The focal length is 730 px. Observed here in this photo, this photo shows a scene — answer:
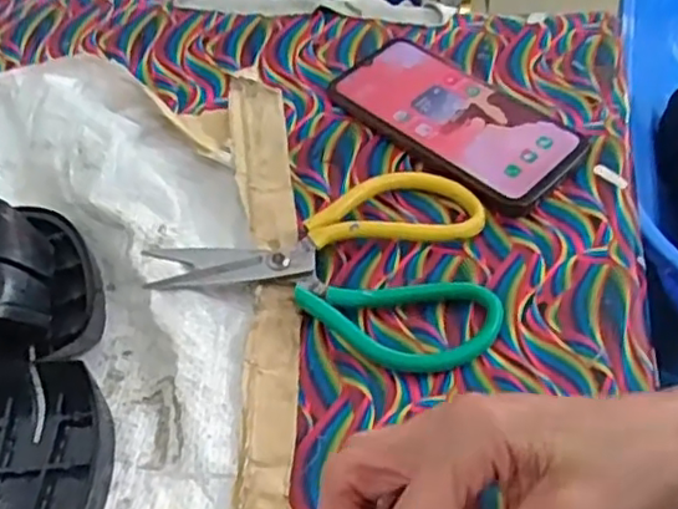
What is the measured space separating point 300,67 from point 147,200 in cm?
16.0

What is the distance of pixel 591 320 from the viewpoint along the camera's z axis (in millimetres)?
380

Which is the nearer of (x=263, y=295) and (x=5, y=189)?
(x=263, y=295)

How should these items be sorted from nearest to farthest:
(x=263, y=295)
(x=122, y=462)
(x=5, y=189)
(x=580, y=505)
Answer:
(x=580, y=505) < (x=122, y=462) < (x=263, y=295) < (x=5, y=189)

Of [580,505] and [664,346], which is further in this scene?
[664,346]

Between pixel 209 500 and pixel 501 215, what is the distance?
225mm

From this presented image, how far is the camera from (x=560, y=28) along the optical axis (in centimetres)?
53.4

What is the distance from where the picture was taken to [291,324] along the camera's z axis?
391 mm

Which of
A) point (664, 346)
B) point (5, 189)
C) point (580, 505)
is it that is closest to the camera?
point (580, 505)

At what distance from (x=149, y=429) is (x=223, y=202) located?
0.468 ft

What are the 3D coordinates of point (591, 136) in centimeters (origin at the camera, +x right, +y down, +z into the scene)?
(16.0, -7.5, 45.9)

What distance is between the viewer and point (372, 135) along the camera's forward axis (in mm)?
480

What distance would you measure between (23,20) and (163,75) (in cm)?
13.6

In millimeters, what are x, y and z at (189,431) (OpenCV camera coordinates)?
(-71, 85, 351)

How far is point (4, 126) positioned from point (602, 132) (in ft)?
1.25

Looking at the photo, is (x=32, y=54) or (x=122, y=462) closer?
(x=122, y=462)

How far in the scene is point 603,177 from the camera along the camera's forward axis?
44.1 centimetres

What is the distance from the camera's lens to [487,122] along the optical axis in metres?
0.46

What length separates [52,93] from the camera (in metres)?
0.46

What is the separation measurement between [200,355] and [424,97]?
0.741ft

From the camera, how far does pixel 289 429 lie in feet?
1.16

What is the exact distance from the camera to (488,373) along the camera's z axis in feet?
1.22

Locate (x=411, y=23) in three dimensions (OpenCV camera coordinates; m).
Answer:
(0.054, -0.171, 0.547)
